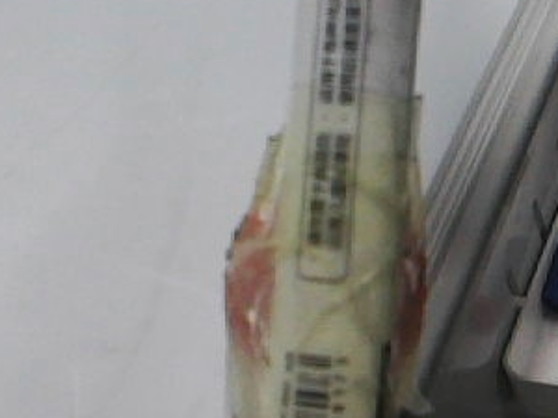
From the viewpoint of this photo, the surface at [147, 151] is 224 mm away.
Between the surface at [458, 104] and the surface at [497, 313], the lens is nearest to the surface at [458, 104].
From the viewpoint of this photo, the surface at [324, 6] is 100 mm away.
